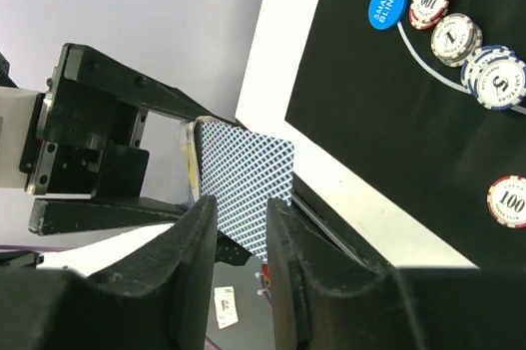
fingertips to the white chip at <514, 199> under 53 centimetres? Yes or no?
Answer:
yes
